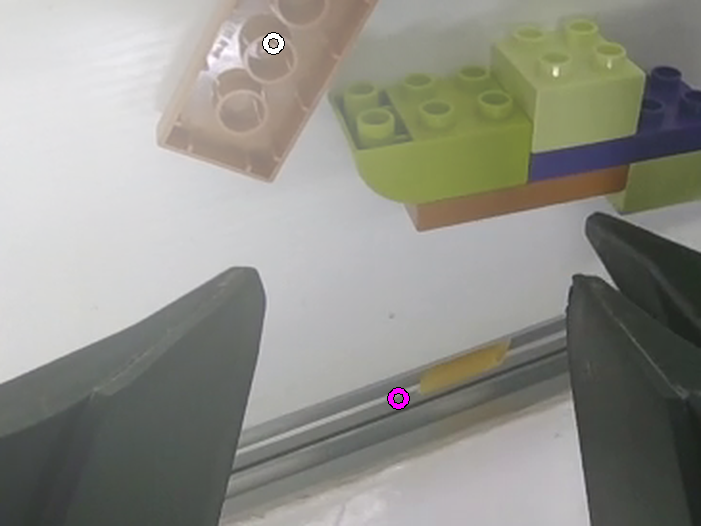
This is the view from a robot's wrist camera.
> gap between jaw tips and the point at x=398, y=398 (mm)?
157 millimeters
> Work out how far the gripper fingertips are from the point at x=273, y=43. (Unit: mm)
74 millimeters
